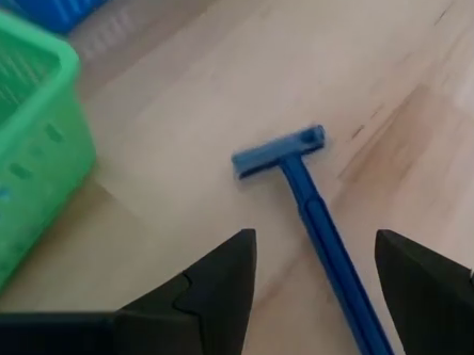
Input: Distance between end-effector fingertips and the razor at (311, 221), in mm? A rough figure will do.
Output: 19mm
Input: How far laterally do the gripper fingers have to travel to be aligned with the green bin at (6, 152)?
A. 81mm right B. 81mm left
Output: B
